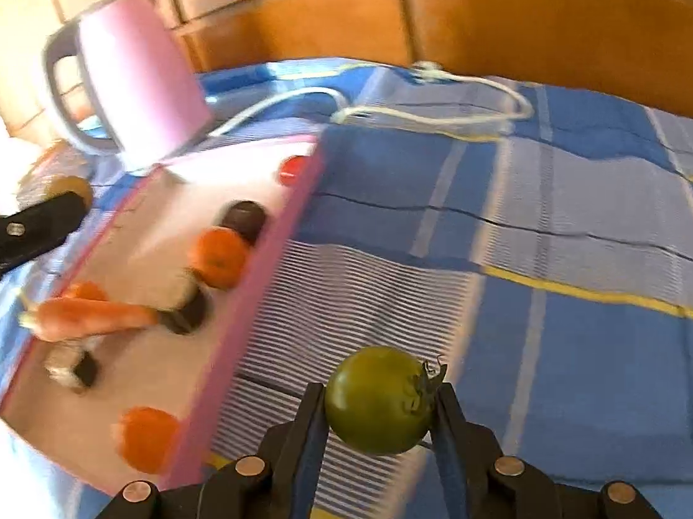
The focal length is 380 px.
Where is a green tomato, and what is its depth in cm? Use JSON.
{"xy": [377, 405], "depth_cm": 10.0}
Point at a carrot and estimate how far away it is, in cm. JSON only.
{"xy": [60, 318], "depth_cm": 18.5}
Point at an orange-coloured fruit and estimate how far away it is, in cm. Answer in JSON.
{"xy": [145, 431], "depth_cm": 14.6}
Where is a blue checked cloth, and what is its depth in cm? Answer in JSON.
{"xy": [651, 298], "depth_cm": 17.9}
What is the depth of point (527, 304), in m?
0.195
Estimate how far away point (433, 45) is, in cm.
40.4
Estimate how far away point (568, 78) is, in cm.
36.8
